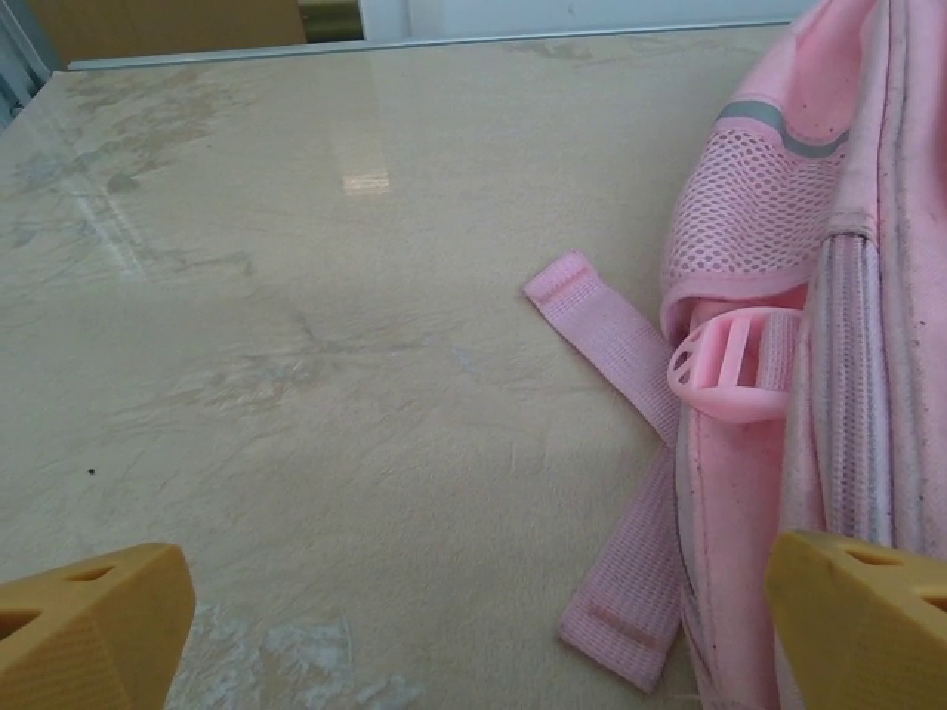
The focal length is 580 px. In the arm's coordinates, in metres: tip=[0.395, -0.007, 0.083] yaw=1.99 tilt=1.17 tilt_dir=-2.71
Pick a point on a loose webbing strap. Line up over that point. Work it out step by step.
Loose webbing strap: at (641, 373)
Going straight down, the gripper lands at: (482, 662)
Offset right in the image ~ 0.055 m
Offset up in the image ~ 0.088 m
Image right, in the arm's axes = (cos(yaw), sin(yaw)) = (cos(1.99), sin(1.99)) = (-0.407, 0.913)
Image up, in the arm's axes = (-sin(yaw), cos(yaw)) = (-0.913, -0.407)
Move = offset right * image right + offset up * image up = 0.055 * (-0.407, 0.913) + 0.088 * (-0.913, -0.407) = (-0.103, 0.014) m
New position = tip + move = (0.395, -0.007) + (-0.103, 0.014) = (0.292, 0.007) m
Length of the move = sqrt((-0.103)**2 + 0.014**2) = 0.104 m
Lined up to begin with (within 0.02 m)? 0.104 >= 0.02, so no
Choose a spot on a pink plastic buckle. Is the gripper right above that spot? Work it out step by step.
Pink plastic buckle: at (733, 361)
Going straight down, the gripper lands at: (482, 662)
Offset right in the image ~ 0.067 m
Offset up in the image ~ 0.062 m
Image right, in the arm's axes = (cos(yaw), sin(yaw)) = (cos(1.99), sin(1.99)) = (-0.407, 0.913)
Image up, in the arm's axes = (-sin(yaw), cos(yaw)) = (-0.913, -0.407)
Move = offset right * image right + offset up * image up = 0.067 * (-0.407, 0.913) + 0.062 * (-0.913, -0.407) = (-0.084, 0.036) m
New position = tip + move = (0.395, -0.007) + (-0.084, 0.036) = (0.311, 0.029) m
Length of the move = sqrt((-0.084)**2 + 0.036**2) = 0.091 m
Lined up (within 0.02 m)? 0.091 >= 0.02, so no
